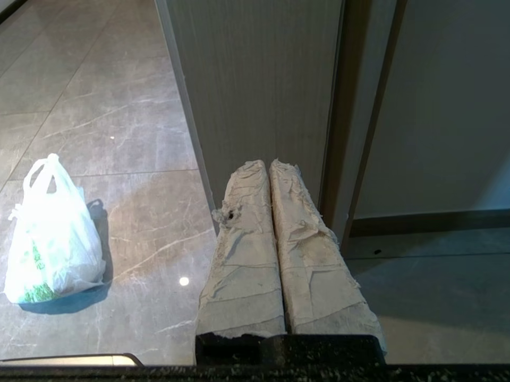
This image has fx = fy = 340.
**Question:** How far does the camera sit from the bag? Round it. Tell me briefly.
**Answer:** Looking through the camera, the bag is about 77 cm away.

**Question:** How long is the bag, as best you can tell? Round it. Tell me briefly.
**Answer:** At its longest, the bag measures roughly 35 cm.

